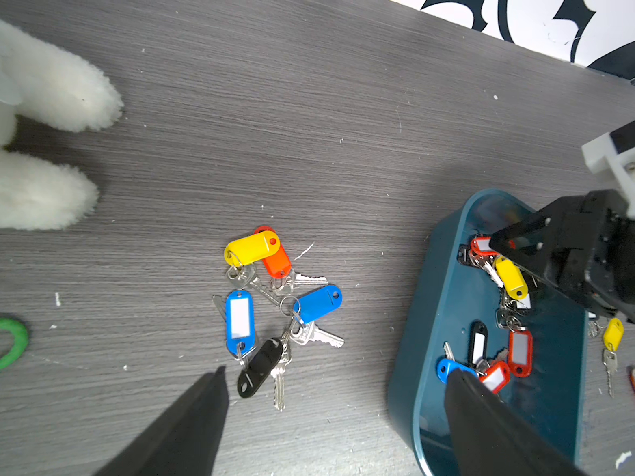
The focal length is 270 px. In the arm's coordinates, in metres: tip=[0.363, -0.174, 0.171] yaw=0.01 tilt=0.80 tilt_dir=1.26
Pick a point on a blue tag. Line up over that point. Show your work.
Blue tag: at (314, 305)
Spot straight below the gripper: (277, 349)
Offset right in the image ~ 0.034 m
Offset up in the image ~ 0.034 m
Image right, in the arm's axes = (cos(yaw), sin(yaw)) = (cos(0.01), sin(0.01)) = (1.000, 0.010)
Image up, in the arm's axes = (-sin(yaw), cos(yaw)) = (-0.010, 1.000)
Move = offset right * image right + offset up * image up = 0.034 * (1.000, 0.010) + 0.034 * (-0.010, 1.000) = (0.034, 0.034) m
Goal = tip + move = (0.363, -0.174) + (0.034, 0.034) = (0.397, -0.140) m
Length of the move = sqrt(0.034**2 + 0.034**2) = 0.048 m
Lined up before the move (within 0.02 m)? 0.048 >= 0.02, so no
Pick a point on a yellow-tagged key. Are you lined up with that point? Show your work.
Yellow-tagged key: at (249, 249)
Spot straight below the gripper: (277, 349)
Offset right in the image ~ -0.027 m
Offset up in the image ~ 0.077 m
Image right, in the arm's axes = (cos(yaw), sin(yaw)) = (cos(0.01), sin(0.01)) = (1.000, 0.010)
Image up, in the arm's axes = (-sin(yaw), cos(yaw)) = (-0.010, 1.000)
Move = offset right * image right + offset up * image up = -0.027 * (1.000, 0.010) + 0.077 * (-0.010, 1.000) = (-0.028, 0.077) m
Goal = tip + move = (0.363, -0.174) + (-0.028, 0.077) = (0.335, -0.097) m
Length of the move = sqrt((-0.028)**2 + 0.077**2) = 0.082 m
Lined up (within 0.02 m)? 0.082 >= 0.02, so no
